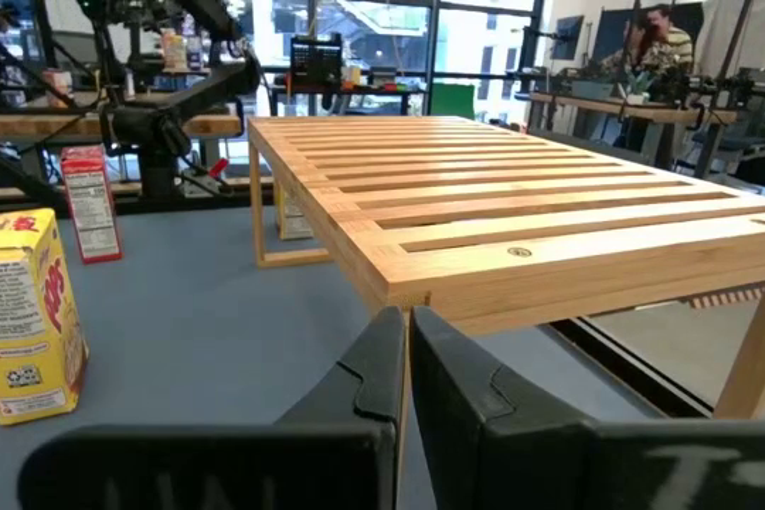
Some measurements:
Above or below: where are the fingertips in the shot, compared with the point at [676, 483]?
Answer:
Above.
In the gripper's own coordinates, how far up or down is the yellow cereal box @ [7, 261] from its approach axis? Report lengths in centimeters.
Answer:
Down: 4.0 centimeters.
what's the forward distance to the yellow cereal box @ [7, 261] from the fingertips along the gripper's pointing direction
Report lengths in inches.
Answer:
5.7 inches.
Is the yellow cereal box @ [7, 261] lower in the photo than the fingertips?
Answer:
No.
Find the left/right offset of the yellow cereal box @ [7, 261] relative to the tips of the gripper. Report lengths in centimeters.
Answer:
Left: 21.6 centimeters.
